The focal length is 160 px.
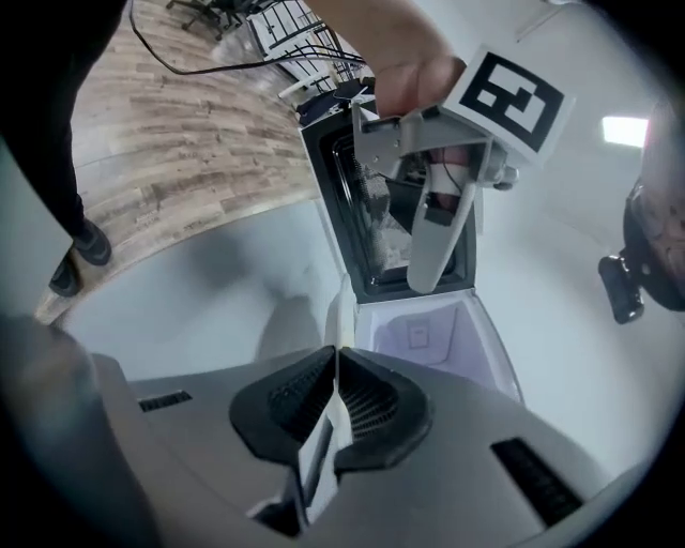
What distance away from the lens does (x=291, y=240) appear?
195 mm

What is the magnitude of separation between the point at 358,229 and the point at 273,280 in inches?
7.02

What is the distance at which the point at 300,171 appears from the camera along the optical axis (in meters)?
1.791

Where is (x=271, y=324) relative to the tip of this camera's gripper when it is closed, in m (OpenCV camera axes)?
(-0.059, -0.002, 0.037)

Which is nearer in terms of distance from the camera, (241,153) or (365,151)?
(365,151)

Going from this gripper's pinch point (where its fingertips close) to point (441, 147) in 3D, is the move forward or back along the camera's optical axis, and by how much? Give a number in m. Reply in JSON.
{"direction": "back", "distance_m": 0.034}

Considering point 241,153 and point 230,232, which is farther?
point 241,153

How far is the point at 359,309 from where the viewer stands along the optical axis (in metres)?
0.344

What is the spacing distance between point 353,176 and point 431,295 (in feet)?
0.860

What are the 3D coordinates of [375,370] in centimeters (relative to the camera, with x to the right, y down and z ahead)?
(1.8, 5.1, 7.4)

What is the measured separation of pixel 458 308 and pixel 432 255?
0.236m

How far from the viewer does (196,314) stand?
0.083m

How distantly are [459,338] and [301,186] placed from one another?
201.3 centimetres

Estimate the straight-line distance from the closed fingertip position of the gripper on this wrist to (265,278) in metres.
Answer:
0.090

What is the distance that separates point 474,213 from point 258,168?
4.993 ft

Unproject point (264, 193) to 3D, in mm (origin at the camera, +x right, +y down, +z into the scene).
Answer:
(-629, -654, 1199)

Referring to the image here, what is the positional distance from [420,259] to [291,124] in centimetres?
268.4

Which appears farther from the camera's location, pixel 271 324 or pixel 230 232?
pixel 271 324

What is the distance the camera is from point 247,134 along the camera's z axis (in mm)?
1030

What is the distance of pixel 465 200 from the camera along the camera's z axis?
0.086m

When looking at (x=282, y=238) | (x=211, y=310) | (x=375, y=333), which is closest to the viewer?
(x=211, y=310)

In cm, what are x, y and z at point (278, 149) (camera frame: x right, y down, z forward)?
(-66.3, -131.8, 143.4)

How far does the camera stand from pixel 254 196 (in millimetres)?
1088

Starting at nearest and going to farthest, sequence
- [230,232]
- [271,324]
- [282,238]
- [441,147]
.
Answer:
[441,147] < [230,232] < [271,324] < [282,238]

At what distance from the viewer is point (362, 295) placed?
332 mm

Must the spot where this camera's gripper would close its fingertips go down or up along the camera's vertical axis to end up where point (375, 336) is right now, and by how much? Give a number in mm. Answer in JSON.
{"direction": "down", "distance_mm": 81}

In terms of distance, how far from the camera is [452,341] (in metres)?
0.332
